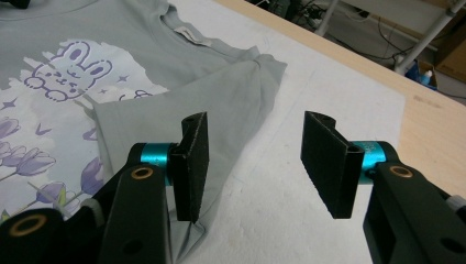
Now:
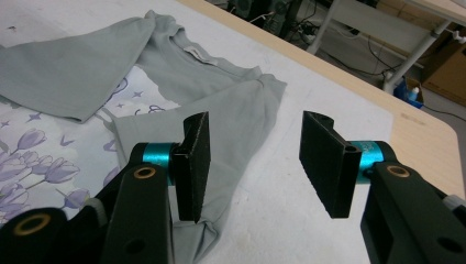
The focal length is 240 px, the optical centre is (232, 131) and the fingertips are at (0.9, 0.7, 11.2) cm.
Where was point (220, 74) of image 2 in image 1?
[213, 55]
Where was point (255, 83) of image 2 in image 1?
[251, 63]
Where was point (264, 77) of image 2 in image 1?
[261, 58]
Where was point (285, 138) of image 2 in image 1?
[284, 123]
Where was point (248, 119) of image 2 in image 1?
[243, 103]
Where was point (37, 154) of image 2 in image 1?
[10, 145]
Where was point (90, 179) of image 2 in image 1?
[67, 171]
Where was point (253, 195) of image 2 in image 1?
[247, 186]
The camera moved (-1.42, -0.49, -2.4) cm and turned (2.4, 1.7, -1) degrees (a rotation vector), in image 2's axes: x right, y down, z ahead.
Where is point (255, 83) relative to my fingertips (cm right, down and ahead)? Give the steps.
Match in image 1: (251, 63)
Lens distortion: small
With the camera's turn undone = (251, 63) rotated by (-2.4, -1.7, 1) degrees = (245, 74)
Parallax in x = 245 − 255 = -10 px
Pixels from centre = 245 − 232 = 13 px
Depth = (focal length × move right − pixels from centre × move ahead) ÷ parallax = (240 × (-1.42) − 13 × (-2.4)) ÷ (-10) = (-340.8 − (-31.2)) ÷ (-10) = -309.6 ÷ (-10) = 31.0 cm
Right of the camera = (x − centre x) × depth ÷ focal length = (255 − 232) × 31.0 ÷ 240 = 3.0 cm
Down from the camera = (y − centre y) × depth ÷ focal length = (83 − 131) × 31.0 ÷ 240 = -6.2 cm
From the fingertips = (right, down, depth) − fingertips = (3.0, -6.2, 31.0) − (0.9, 0.7, 11.2) = (2.1, -6.9, 19.8) cm
Would closing now pinch that exact spot? no
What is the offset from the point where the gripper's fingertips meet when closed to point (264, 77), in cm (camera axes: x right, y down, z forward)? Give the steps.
Match in image 1: (261, 58)
Lens distortion: small
With the camera's turn undone = (261, 58) rotated by (-2.4, -1.7, 1) degrees = (255, 70)
Parallax in x = 255 − 264 = -9 px, too small to triangulate
Estimated depth ≈ 33.7 cm
Right of the camera = (x − centre x) × depth ÷ focal length = (264 − 232) × 33.7 ÷ 240 = 4.5 cm
Down from the camera = (y − centre y) × depth ÷ focal length = (77 − 131) × 33.7 ÷ 240 = -7.6 cm
From the fingertips = (right, down, depth) − fingertips = (4.5, -7.6, 33.7) − (0.9, 0.7, 11.2) = (3.6, -8.3, 22.5) cm
Would closing now pinch that exact spot? no
